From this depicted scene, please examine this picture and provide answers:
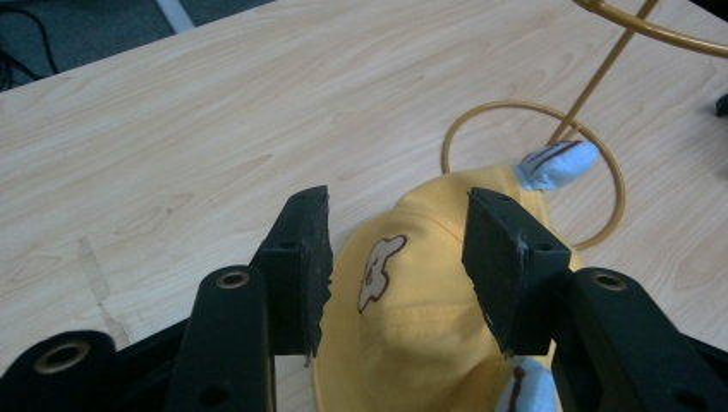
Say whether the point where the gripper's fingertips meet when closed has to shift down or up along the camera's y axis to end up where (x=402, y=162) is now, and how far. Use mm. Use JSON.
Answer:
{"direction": "up", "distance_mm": 47}

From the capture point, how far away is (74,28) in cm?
130.4

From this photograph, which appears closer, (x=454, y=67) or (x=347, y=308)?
(x=347, y=308)

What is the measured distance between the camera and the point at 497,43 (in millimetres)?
417

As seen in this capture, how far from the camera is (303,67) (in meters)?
0.383

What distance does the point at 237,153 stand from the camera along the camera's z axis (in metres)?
0.327

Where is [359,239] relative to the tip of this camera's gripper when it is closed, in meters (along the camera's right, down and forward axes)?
(-0.013, 0.018, 0.172)

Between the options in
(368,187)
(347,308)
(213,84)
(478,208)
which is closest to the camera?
(478,208)

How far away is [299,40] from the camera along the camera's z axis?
1.322 ft

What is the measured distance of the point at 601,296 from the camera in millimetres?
64

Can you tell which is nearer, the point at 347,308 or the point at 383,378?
the point at 383,378

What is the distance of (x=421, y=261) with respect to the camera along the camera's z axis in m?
0.182

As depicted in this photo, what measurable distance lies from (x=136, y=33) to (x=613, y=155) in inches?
60.03

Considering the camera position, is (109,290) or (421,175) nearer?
(109,290)

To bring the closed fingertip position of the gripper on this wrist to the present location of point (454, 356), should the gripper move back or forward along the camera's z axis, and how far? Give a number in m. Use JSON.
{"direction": "forward", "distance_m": 0.033}

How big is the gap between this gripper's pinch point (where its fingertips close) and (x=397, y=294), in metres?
0.068

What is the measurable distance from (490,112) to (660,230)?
0.176m

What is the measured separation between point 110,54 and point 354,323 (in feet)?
4.724

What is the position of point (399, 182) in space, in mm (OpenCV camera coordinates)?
(30, -20, 320)

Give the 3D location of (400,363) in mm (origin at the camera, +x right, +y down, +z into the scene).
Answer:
(16, 67, 159)

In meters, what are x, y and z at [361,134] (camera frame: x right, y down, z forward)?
(-0.002, -0.066, 0.343)

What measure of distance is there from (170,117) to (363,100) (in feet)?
0.590

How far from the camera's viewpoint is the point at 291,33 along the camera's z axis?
1.337 feet

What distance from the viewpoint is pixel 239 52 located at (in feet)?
1.277

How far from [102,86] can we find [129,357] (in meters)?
0.389

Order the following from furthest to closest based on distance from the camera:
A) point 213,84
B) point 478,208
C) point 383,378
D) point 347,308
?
point 213,84 > point 347,308 > point 383,378 > point 478,208
